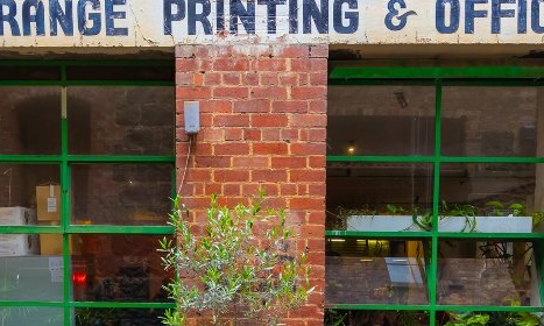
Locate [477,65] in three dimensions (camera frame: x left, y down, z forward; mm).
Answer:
(-1648, -770, 4842)

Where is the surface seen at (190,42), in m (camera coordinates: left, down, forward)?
(0.62, -0.90, 4.46)

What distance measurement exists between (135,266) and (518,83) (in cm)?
351

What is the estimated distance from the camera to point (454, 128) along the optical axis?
4922mm

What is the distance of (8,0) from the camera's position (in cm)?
442

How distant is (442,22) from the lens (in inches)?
177

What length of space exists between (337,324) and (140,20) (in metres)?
2.88

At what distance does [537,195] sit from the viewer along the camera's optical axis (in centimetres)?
493

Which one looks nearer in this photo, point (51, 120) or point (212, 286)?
point (212, 286)

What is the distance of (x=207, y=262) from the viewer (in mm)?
3918

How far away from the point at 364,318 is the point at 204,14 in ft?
9.03

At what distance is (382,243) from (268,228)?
1.11 metres

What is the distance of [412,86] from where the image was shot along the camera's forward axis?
4917 millimetres

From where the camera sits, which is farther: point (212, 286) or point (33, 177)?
point (33, 177)

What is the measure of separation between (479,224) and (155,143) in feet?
9.11

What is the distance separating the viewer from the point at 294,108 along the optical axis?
14.6 feet

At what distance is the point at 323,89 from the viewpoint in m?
4.46

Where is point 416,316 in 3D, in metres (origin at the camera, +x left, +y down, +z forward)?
(-1.20, 1.28, 4.77)

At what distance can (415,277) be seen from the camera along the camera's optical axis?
4833 mm

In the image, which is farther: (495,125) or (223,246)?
(495,125)

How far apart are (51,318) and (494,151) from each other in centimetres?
396
